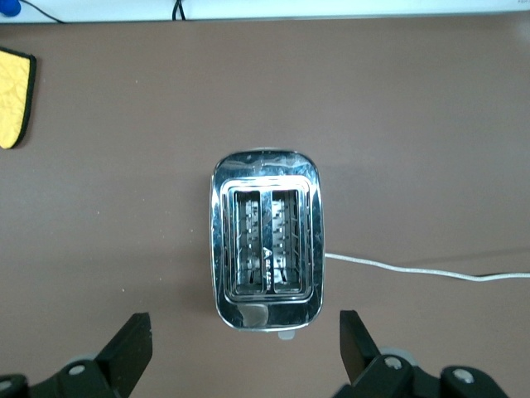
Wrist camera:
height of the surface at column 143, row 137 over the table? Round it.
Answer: Roughly 0 cm.
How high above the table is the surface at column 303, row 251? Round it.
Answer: Roughly 17 cm.
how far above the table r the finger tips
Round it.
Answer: Roughly 45 cm.
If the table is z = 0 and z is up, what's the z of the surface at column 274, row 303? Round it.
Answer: Roughly 18 cm.
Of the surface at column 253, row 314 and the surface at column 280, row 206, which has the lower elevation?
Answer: The surface at column 280, row 206.
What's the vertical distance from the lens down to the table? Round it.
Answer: Roughly 62 cm.
